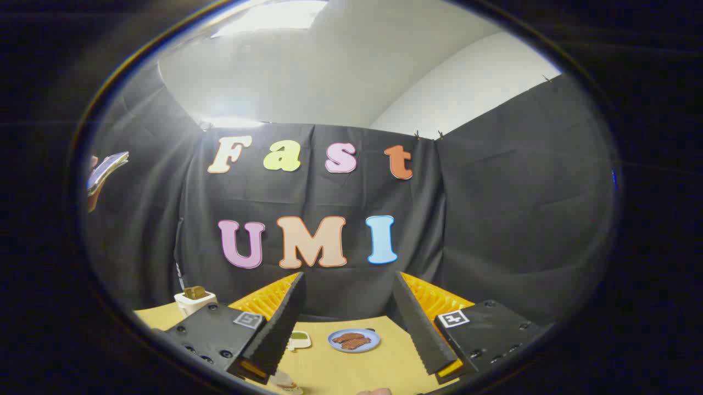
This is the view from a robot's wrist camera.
### what is distance between point 389,127 and point 283,160
Give it in metres.
Approximately 1.43 m.

### distance from camera to point 283,160, in metres?
Roughly 0.95 m from the viewpoint.

### Quick one: depth of point 359,303, in metres?
The depth is 0.81 m.

### How far into the scene is point 422,307, counting from the camera, in metres?
Around 0.09 m.

### Taking depth into account, what's the distance between point 359,303 and point 422,307, in metres?
My estimate is 0.90 m.

### Let me know the depth of point 389,127. Give it in metres.
1.88 m or so.

